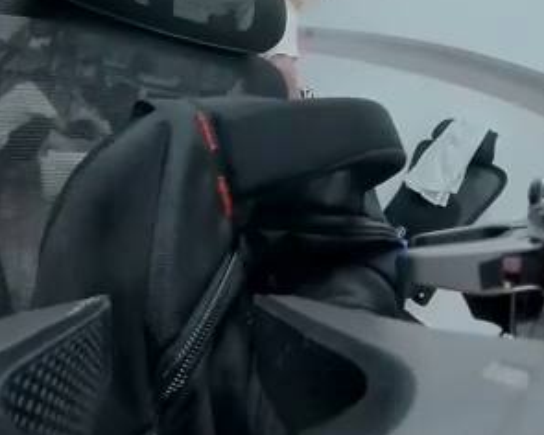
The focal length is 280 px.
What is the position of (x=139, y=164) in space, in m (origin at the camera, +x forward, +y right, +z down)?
(0.107, -0.055, -0.021)

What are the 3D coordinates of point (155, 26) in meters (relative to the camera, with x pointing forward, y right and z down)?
(0.258, -0.125, -0.226)

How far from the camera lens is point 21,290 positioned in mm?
218

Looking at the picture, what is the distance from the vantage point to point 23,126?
18.1cm

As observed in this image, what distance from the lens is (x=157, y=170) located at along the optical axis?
0.360ft

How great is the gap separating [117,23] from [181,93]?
0.12m

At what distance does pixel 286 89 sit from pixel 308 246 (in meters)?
0.36

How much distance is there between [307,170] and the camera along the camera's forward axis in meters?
0.15

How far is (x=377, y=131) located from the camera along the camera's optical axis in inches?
6.31

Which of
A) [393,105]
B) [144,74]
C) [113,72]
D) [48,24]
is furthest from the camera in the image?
[393,105]

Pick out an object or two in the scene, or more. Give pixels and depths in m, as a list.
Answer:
- backpack [211, 209]: 0.126 m

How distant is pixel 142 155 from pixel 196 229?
4.1 centimetres

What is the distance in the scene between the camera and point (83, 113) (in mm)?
225

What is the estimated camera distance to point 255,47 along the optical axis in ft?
1.22

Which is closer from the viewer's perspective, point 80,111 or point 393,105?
point 80,111

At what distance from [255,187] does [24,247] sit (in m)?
0.26

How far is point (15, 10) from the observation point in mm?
135

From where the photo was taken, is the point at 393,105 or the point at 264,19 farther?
the point at 393,105
